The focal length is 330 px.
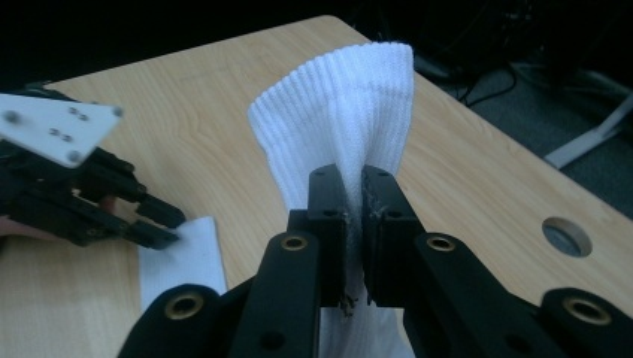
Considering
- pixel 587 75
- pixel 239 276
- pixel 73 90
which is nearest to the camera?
pixel 239 276

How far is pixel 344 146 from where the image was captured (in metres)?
0.095

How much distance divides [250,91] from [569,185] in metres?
0.438

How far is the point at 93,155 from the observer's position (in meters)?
0.263

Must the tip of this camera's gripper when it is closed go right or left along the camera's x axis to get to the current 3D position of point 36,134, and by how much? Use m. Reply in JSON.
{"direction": "left", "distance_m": 0.173}

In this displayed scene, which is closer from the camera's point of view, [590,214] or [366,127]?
[366,127]

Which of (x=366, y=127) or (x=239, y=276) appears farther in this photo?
(x=239, y=276)

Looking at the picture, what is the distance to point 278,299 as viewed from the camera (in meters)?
0.055

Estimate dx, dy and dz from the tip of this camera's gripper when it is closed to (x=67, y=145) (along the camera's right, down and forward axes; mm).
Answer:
(-161, -29, 85)

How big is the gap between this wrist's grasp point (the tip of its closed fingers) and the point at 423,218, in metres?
0.264

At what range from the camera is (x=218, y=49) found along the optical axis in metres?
0.542

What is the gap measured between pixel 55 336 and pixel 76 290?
3.7 centimetres

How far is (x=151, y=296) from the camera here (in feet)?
0.912

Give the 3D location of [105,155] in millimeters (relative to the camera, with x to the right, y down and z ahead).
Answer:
(-177, -20, 271)

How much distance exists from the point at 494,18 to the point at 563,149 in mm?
655

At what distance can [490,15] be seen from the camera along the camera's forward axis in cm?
141.3

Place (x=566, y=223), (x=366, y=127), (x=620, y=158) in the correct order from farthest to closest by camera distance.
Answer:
(x=620, y=158)
(x=566, y=223)
(x=366, y=127)

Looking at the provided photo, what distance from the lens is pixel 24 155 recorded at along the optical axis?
0.706 feet

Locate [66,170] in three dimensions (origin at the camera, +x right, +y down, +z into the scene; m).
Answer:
(-0.172, -0.006, 0.223)

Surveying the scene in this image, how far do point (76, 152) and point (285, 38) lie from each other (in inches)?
18.23

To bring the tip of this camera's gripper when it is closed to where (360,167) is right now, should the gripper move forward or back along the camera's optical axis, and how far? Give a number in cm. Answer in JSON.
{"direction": "back", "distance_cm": 1.7}

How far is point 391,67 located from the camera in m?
0.102

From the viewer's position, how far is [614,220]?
14.42 inches

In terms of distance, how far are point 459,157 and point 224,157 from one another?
0.295m

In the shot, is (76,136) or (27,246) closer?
(76,136)

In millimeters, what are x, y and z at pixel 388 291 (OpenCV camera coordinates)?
(18, 27, 77)

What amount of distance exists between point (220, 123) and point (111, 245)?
19.5 cm
